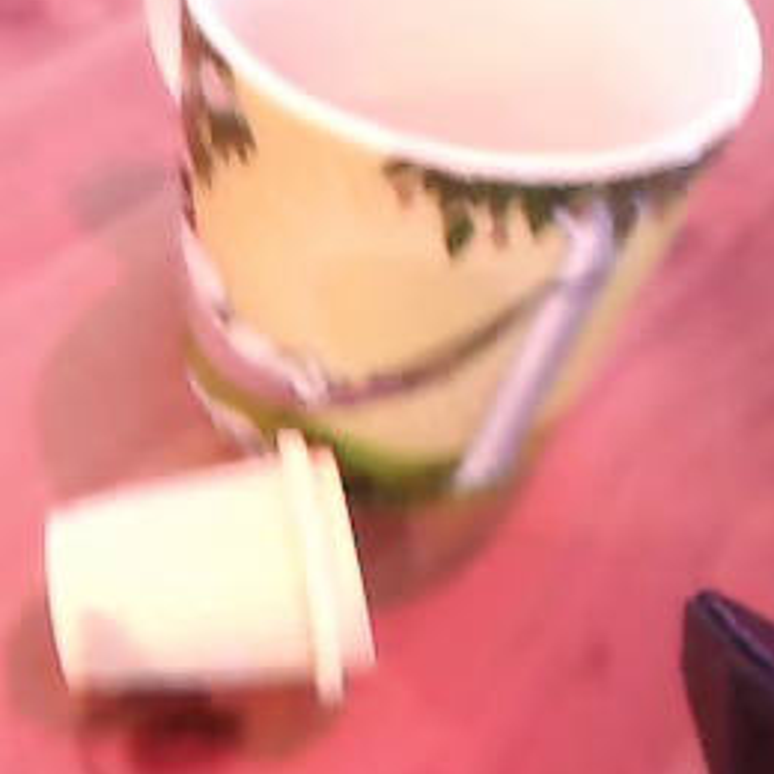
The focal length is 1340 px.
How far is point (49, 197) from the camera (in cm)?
27.1
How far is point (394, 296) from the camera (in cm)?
18.5
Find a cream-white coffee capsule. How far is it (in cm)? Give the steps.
Location: (212, 573)
Edges: (53, 623), (359, 560)
Apparent size = sqrt((359 - 53)**2 + (623 - 560)**2) = 312 px
Physical size ~ 4.4 cm
Depth = focal length * physical size / apparent size = 1340 * 4.4 / 312 = 18.9 cm
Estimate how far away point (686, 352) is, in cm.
26.1
